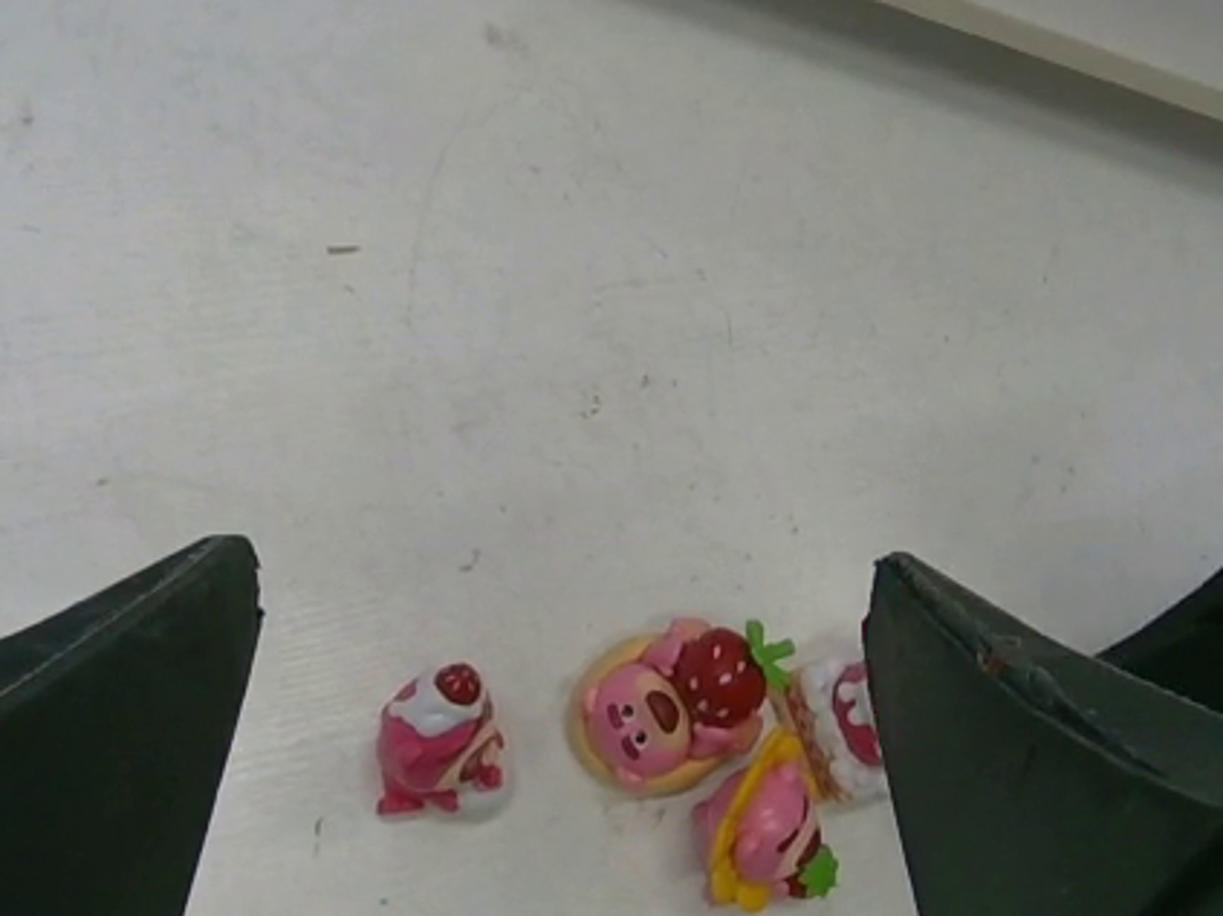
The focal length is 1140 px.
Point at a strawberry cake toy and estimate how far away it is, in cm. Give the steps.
Pixel: (438, 732)
Endpoints: (380, 741), (501, 736)
Apparent size = sqrt((501 - 380)^2 + (741 - 736)^2) = 121 px
Physical size ≈ 3.6 cm
Depth = focal length * physical size / apparent size = 1140 * 3.6 / 121 = 33.9 cm
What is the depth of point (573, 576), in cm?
41.1
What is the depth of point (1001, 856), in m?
0.099
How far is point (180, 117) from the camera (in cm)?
43.4
